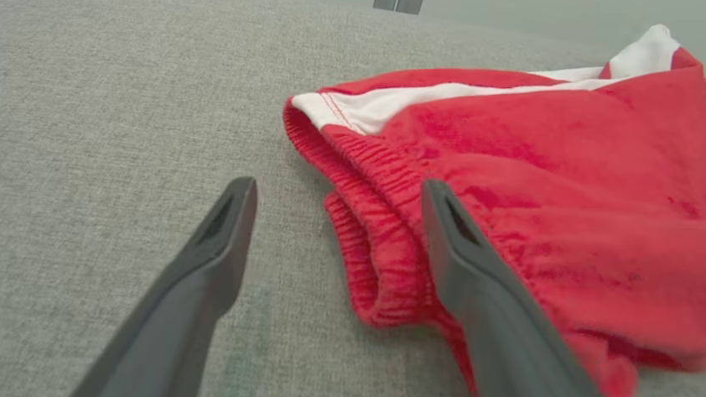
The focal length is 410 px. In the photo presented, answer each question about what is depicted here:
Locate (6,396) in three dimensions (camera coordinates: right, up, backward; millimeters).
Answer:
(-93, -54, -106)

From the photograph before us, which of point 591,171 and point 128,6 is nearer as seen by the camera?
point 591,171

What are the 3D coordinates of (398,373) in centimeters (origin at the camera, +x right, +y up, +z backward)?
(1.4, -5.2, -12.9)

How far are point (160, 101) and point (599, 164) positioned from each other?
0.197 meters

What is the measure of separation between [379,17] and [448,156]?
19.2 cm

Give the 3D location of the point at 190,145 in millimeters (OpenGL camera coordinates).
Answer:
(-69, 23, -172)

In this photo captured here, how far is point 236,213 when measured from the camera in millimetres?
88

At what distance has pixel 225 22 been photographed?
0.821ft

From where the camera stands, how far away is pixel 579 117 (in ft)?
0.590

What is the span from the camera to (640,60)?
23.9 centimetres

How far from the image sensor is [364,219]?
0.129 meters

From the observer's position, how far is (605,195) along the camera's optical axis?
15.8cm

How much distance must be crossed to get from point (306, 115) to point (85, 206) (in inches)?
3.48

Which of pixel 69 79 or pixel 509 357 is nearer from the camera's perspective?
pixel 509 357

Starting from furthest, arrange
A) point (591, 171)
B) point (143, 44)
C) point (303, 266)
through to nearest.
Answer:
1. point (143, 44)
2. point (591, 171)
3. point (303, 266)

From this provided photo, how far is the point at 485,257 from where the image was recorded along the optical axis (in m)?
0.080

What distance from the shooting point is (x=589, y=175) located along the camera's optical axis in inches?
6.56

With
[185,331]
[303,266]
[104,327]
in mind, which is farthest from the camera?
[303,266]

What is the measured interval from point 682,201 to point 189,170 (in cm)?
20.1

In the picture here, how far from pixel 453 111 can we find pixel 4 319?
16.6 centimetres

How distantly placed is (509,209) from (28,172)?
0.179 m

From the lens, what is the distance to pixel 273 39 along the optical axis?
243mm

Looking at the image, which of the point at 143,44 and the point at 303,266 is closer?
the point at 303,266
